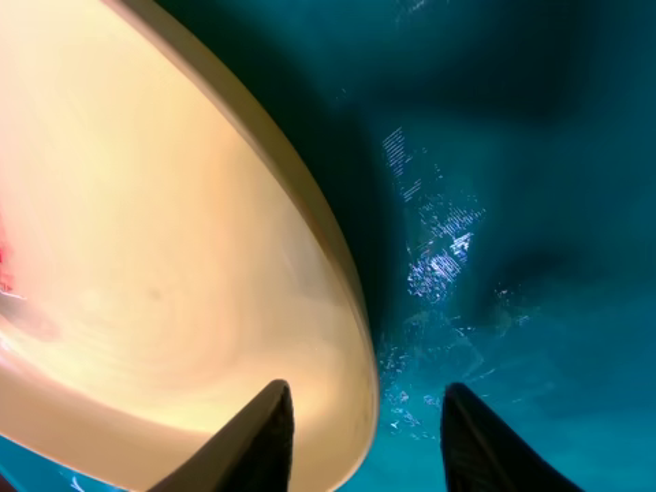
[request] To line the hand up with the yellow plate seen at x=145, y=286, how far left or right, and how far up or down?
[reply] 2.4 inches to the left, then 0.3 inches up
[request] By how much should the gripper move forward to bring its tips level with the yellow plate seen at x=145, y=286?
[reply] about 1.4 inches
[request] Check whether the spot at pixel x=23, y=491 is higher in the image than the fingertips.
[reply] no
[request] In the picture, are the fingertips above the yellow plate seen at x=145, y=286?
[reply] no
